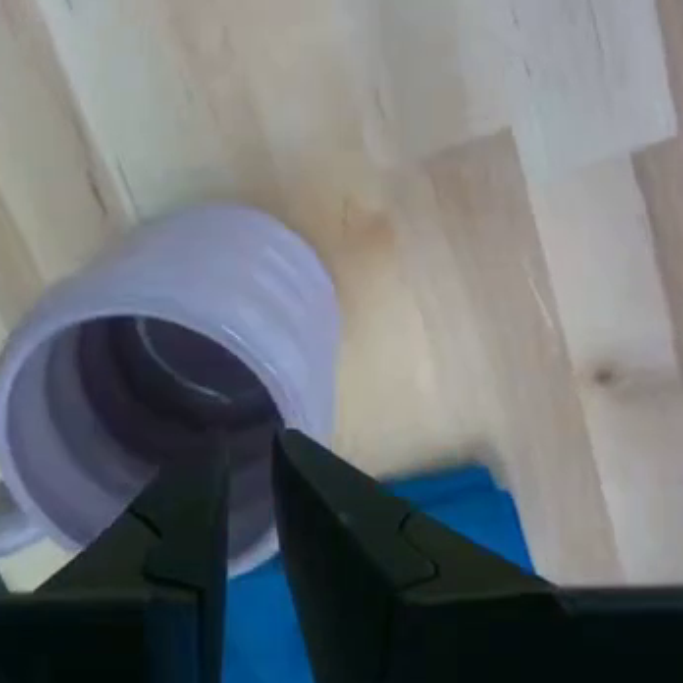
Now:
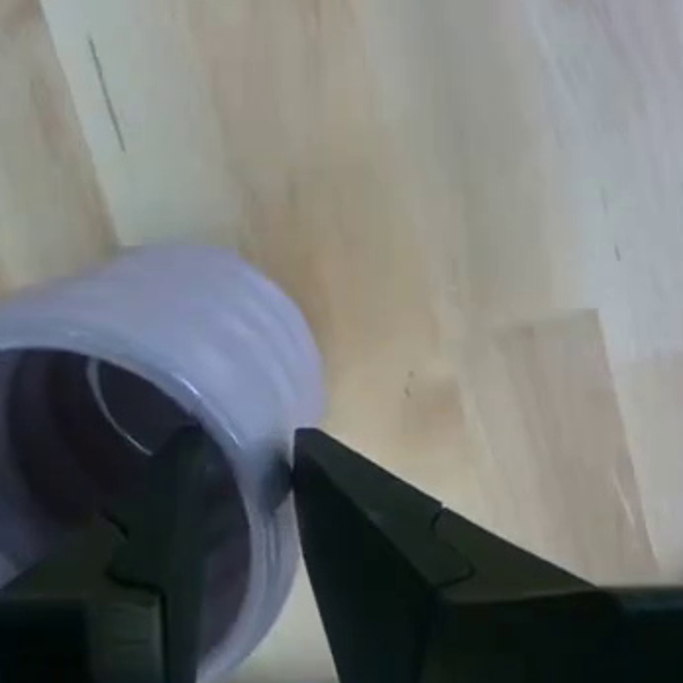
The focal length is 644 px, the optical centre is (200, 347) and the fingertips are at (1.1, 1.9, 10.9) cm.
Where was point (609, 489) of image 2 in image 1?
[529, 299]
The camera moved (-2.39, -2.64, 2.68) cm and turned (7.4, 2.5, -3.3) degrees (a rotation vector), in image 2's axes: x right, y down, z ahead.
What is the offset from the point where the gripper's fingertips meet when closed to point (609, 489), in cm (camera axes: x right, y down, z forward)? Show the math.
In image 1: (529, 299)
Lens distortion: small
With the camera's turn undone = (529, 299) rotated by (-7.4, -2.5, 3.3) degrees = (494, 400)
Parallax in x = 494 - 609 = -115 px
Pixels from centre = 494 - 200 = 294 px
Depth = (focal length × move right - pixels from centre × move ahead) / parallax = (644 × (-2.39) - 294 × 2.68) / (-115) = (-1539.16 - 787.92) / (-115) = -2327.08 / (-115) = 20.2 cm
Right of the camera ≈ 13.0 cm
Down from the camera ≈ 4.5 cm
From the fingertips = (right, down, depth) - fingertips = (13.0, 4.5, 20.2) - (1.1, 1.9, 10.9) = (11.9, 2.6, 9.3) cm
Would the fingertips close on that exact spot? no
